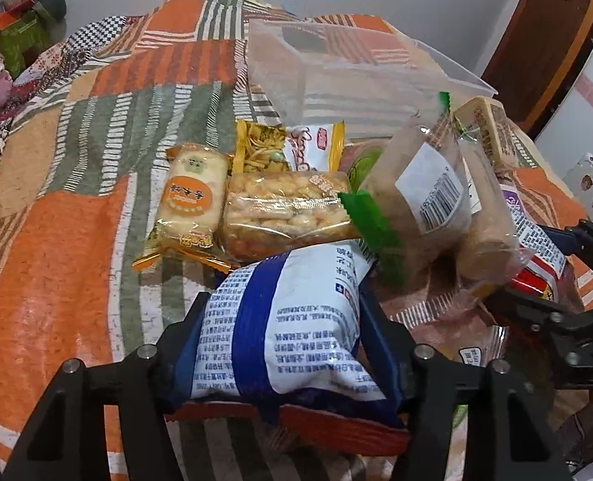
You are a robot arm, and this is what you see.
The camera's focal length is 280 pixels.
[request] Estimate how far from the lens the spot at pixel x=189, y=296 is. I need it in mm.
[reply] It's roughly 135 mm from the lens.
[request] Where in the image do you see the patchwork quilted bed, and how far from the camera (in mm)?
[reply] x=61, y=228, 147 mm
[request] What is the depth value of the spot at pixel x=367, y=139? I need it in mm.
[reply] Approximately 238 mm.
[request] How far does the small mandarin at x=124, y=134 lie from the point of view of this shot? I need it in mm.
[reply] I don't see a small mandarin.
